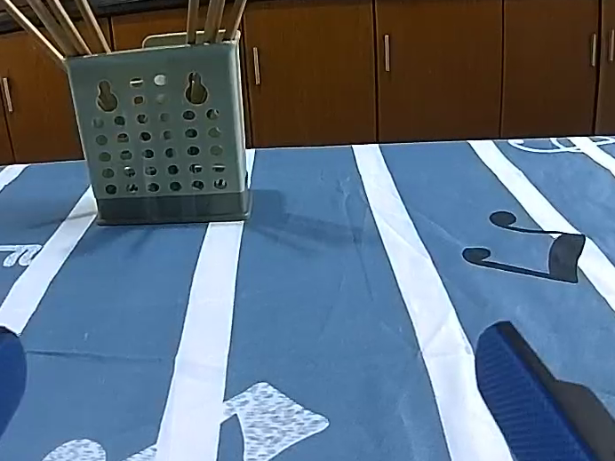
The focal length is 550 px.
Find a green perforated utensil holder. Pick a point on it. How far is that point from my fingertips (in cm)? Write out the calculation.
Where the fingertips would meet: at (256, 330), depth ≈ 12.9 cm
Green perforated utensil holder: at (157, 112), depth ≈ 40.6 cm
Ahead = object depth - fingertip depth = 40.6 - 12.9 = 27.7 cm
Right of the fingertips ≈ -7.2 cm
Down from the fingertips ≈ -8.8 cm
Distance = √(ahead² + right² + down²) = √(27.7² + (-7.2)² + (-8.8)²) = 29.9 cm
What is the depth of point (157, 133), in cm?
41.3
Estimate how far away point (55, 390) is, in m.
0.261
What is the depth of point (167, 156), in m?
0.422
